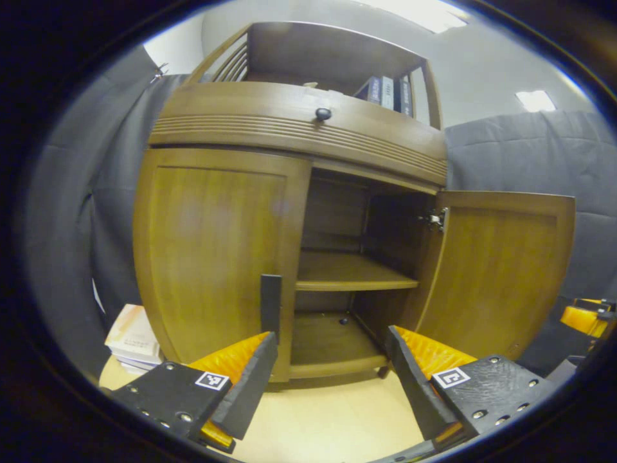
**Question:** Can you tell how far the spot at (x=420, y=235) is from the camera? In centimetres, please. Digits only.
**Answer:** 46.3

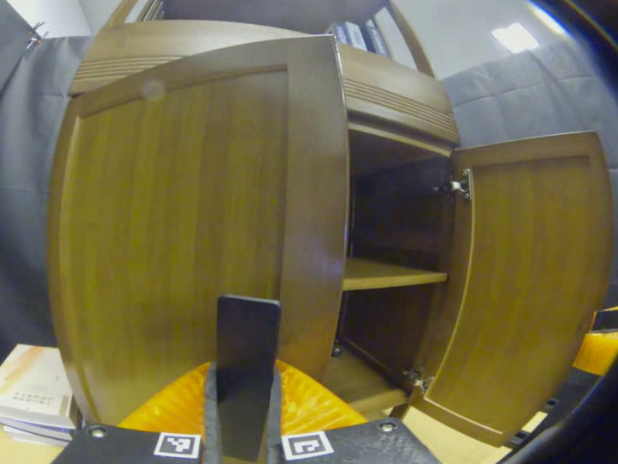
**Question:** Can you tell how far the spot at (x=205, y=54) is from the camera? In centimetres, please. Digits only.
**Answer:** 15.6

